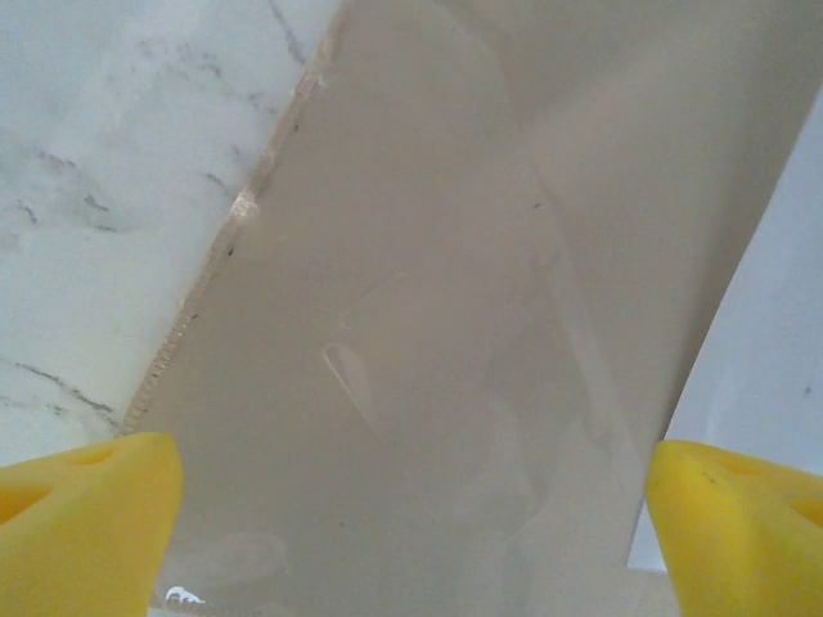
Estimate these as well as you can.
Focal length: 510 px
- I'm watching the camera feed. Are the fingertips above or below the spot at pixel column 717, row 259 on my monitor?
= below
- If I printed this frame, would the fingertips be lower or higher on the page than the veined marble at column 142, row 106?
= lower
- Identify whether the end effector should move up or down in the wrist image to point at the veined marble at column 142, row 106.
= up
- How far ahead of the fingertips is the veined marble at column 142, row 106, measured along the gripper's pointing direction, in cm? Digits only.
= 4.3
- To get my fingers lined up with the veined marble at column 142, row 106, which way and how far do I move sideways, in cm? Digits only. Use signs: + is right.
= -5.8
